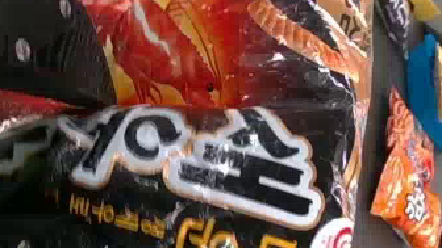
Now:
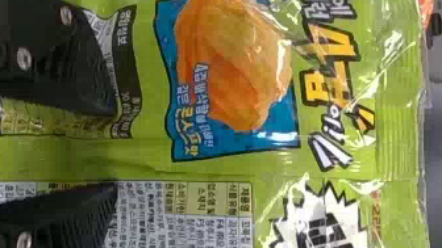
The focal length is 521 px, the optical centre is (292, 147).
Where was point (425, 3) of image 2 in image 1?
[434, 225]
